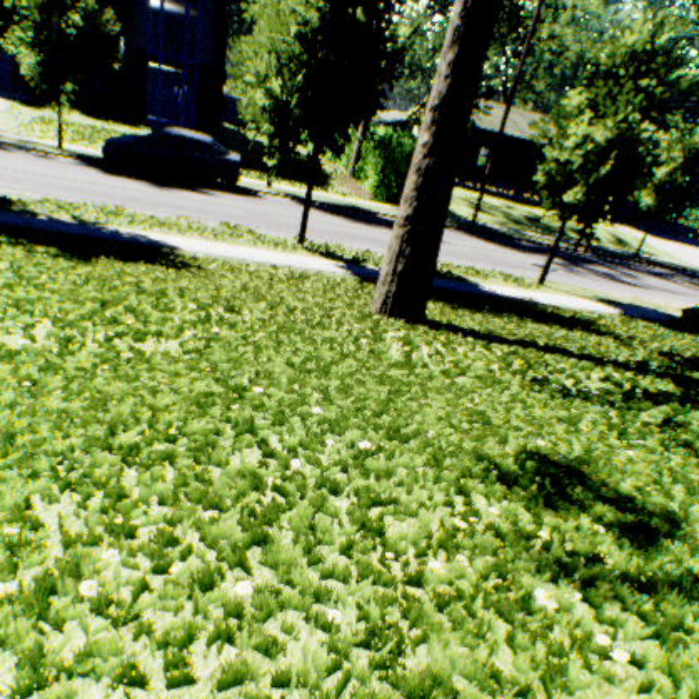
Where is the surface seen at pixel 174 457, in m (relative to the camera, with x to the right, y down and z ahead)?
(-0.96, 0.60, 2.82)

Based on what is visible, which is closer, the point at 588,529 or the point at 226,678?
the point at 226,678

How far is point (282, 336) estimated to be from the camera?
5.80m

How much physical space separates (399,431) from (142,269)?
19.9ft

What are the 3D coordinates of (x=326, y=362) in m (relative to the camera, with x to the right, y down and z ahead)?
(-0.22, 0.15, 4.96)

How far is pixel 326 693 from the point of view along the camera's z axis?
4.95 ft

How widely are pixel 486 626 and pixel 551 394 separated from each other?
12.3 feet

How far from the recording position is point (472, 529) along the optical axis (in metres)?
2.63

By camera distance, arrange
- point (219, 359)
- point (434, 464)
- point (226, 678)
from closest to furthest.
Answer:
point (226, 678) < point (434, 464) < point (219, 359)

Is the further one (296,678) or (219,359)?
(219,359)

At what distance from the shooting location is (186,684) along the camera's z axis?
4.95 ft

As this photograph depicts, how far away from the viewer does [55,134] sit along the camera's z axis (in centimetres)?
2527

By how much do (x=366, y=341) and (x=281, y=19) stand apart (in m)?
8.30

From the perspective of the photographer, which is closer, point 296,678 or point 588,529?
point 296,678

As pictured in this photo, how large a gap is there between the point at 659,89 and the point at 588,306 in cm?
492

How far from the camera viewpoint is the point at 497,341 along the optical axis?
7724 millimetres

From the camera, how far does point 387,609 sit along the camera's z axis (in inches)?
76.7

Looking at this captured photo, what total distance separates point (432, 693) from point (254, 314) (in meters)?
5.24

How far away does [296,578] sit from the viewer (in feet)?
6.57

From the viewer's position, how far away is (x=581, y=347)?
27.6ft

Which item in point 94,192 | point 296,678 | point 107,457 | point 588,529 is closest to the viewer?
point 296,678

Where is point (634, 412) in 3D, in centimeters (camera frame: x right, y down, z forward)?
(270, 63, 512)

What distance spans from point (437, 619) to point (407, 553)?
44 cm
